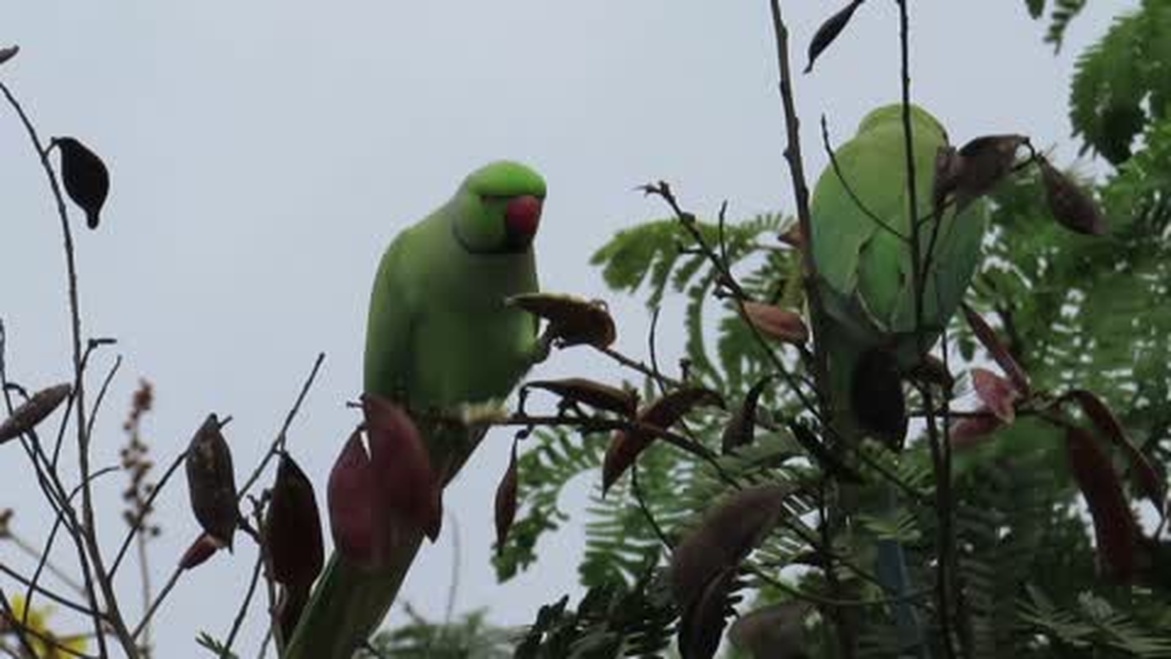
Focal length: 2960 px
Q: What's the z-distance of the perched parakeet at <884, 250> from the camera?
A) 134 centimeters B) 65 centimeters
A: A) 134 centimeters
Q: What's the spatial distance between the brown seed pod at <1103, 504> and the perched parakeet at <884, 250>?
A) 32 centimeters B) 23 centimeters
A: B) 23 centimeters
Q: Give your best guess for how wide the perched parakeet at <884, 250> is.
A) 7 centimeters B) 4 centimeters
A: A) 7 centimeters
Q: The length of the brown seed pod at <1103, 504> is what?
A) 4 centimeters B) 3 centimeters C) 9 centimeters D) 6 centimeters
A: D) 6 centimeters
